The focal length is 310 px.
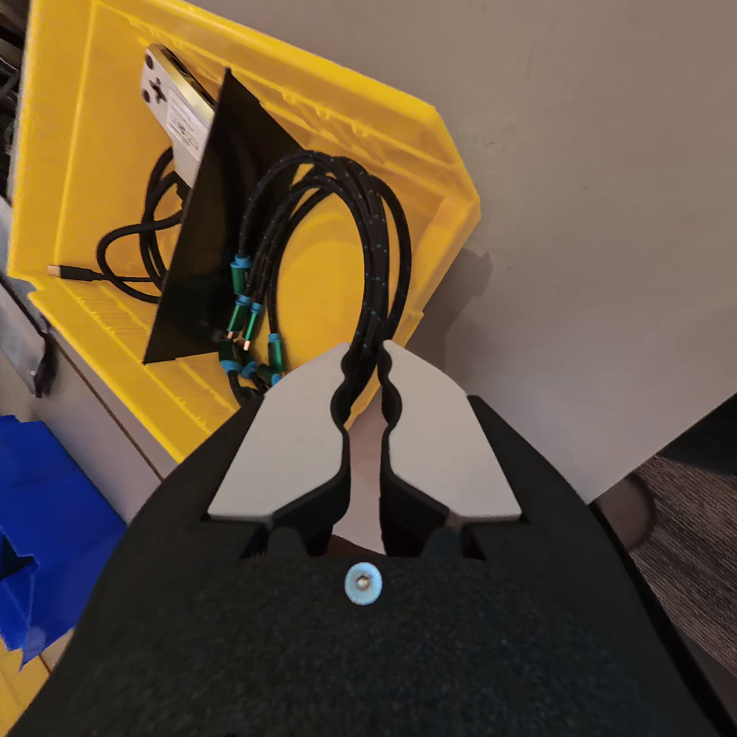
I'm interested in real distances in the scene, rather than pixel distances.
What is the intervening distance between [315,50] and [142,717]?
1.092 ft

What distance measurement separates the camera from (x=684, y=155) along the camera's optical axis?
0.500 ft

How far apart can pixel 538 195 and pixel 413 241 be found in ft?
0.246

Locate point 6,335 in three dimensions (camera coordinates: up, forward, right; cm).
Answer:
(5.4, 50.7, -59.4)

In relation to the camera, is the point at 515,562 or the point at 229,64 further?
the point at 229,64

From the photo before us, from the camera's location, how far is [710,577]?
2.208 ft

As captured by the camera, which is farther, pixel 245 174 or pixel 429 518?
pixel 245 174

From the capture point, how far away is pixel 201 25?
14.3 centimetres

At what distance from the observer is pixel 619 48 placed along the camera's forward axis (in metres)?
0.158

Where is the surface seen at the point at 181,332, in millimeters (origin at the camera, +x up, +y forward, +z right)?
(28, 243, -147)

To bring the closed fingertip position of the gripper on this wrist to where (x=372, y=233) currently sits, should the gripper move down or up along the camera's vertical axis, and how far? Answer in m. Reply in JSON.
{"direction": "up", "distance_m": 0.045}

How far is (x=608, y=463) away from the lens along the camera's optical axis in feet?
0.595

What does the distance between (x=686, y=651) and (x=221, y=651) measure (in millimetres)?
646

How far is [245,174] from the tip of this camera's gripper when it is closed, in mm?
161

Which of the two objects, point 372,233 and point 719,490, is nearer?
point 372,233

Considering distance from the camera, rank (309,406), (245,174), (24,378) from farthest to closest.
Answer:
1. (24,378)
2. (245,174)
3. (309,406)

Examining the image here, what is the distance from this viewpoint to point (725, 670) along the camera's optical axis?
2.238ft

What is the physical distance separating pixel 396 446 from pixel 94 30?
34.0 centimetres

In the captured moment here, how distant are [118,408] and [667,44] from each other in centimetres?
56.5

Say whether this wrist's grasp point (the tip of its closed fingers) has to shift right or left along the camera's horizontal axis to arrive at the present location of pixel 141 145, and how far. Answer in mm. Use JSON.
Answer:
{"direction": "left", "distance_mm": 191}

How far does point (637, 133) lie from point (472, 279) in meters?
0.104

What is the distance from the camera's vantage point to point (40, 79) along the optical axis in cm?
20.7

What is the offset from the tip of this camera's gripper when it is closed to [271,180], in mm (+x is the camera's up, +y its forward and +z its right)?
(107, 49, -59)

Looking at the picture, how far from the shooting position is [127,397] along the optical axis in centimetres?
20.5

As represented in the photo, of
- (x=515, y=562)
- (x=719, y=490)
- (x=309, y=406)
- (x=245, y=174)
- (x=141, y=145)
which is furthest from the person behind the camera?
(x=719, y=490)

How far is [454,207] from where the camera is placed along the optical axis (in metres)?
0.154

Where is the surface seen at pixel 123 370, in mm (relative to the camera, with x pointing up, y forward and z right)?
(-1, 221, -175)
